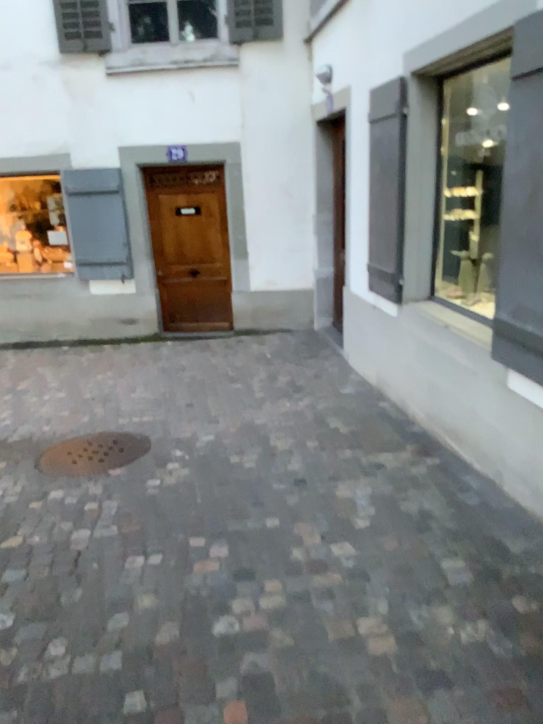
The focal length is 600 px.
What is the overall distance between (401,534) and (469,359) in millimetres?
1038

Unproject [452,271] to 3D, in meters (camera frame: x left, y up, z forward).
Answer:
(-1.25, 0.56, 4.07)

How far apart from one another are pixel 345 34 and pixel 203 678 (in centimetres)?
469

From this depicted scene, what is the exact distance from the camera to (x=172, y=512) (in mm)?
3027

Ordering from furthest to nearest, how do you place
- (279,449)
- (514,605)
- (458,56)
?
(279,449), (458,56), (514,605)

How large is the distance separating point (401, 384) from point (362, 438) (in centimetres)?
63

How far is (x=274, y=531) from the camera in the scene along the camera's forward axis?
2.74m

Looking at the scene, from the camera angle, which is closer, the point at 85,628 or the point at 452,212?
the point at 85,628

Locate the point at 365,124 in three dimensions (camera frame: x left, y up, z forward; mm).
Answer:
(-696, 1690, 4387)

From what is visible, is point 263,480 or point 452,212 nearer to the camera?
point 263,480

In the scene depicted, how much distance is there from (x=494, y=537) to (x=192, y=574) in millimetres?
1283

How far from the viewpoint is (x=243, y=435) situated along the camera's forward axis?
401 centimetres

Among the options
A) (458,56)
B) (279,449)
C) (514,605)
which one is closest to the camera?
(514,605)

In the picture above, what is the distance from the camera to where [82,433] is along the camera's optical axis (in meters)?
4.34

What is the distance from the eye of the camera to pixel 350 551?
8.27ft

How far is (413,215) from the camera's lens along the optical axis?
387 cm

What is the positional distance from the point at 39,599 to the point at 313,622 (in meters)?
1.12

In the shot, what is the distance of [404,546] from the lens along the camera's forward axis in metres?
2.53

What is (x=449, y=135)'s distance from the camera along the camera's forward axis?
386 cm

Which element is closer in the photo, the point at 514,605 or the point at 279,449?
the point at 514,605

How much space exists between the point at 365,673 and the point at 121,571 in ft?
3.77

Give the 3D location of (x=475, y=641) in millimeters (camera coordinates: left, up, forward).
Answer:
(-664, -934, 1932)

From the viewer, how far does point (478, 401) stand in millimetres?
3061
